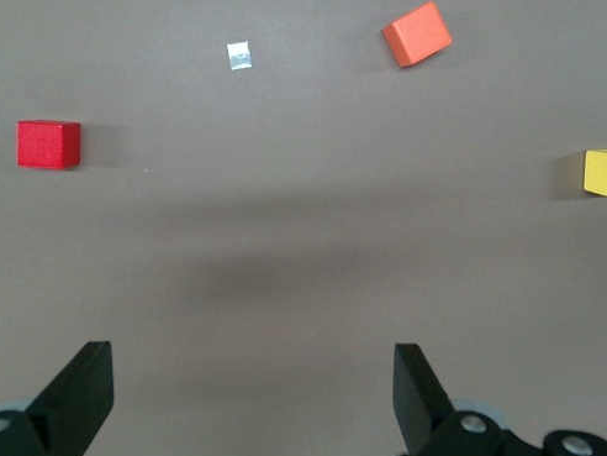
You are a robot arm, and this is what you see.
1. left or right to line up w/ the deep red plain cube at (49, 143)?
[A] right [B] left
[B] left
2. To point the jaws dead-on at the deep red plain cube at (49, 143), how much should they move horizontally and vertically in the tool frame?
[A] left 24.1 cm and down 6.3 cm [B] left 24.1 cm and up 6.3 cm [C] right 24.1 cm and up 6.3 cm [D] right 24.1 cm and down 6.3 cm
[B] left 24.1 cm and up 6.3 cm
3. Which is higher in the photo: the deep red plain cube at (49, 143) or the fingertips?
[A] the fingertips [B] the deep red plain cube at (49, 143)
[B] the deep red plain cube at (49, 143)
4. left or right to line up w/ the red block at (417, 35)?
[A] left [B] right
[B] right
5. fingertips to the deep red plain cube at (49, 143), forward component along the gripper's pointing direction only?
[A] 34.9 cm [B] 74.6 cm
[A] 34.9 cm
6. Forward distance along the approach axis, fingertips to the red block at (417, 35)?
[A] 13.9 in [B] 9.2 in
[A] 13.9 in
